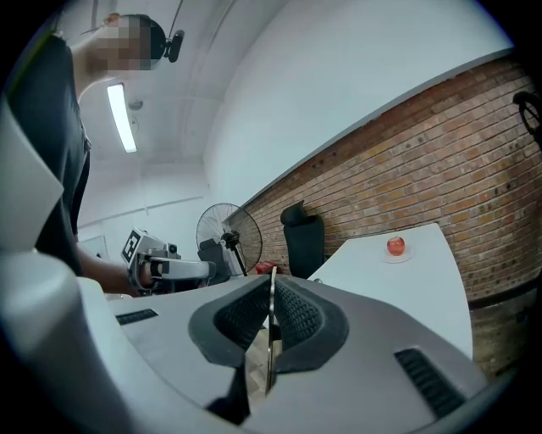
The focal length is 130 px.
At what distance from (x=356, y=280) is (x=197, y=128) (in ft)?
9.879

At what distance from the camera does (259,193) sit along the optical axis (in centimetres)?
148.6

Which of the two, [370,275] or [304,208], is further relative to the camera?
[304,208]

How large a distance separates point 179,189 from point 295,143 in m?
2.799

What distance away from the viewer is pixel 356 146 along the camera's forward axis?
0.686m

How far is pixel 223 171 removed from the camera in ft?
6.737

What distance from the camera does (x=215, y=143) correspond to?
208.0cm

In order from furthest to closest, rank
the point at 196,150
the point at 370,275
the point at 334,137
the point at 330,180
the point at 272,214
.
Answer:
1. the point at 196,150
2. the point at 272,214
3. the point at 330,180
4. the point at 334,137
5. the point at 370,275

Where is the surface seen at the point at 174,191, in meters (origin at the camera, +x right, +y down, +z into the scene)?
(-2.194, -0.520, 2.440)

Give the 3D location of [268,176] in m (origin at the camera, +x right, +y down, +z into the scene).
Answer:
(-0.032, -0.375, 1.218)

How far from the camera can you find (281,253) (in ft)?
5.227

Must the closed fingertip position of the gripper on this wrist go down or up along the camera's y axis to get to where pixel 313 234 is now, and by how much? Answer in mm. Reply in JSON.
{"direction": "down", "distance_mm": 93}

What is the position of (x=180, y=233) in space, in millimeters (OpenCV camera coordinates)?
(-1928, 387, 2363)

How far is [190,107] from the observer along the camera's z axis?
147.8 cm

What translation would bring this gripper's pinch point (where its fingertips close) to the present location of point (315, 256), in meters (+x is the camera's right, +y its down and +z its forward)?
(0.335, 0.259, 0.812)

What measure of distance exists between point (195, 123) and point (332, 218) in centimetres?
267.0

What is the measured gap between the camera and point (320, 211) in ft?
3.376

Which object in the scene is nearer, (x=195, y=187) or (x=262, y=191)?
(x=262, y=191)

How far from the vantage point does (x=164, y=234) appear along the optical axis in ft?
7.149

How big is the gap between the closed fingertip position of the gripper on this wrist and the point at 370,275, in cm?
52.6

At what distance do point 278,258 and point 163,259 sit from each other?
162.8 centimetres

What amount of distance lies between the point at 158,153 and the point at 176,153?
40.6cm

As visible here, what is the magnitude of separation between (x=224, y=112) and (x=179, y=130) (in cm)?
103.7

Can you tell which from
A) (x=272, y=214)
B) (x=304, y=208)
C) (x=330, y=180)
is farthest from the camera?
(x=272, y=214)

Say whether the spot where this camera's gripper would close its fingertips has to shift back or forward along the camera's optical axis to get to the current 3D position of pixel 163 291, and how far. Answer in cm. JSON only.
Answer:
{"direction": "forward", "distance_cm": 5.4}

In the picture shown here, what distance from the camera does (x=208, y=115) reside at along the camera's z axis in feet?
5.816

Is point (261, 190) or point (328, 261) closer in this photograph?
point (328, 261)
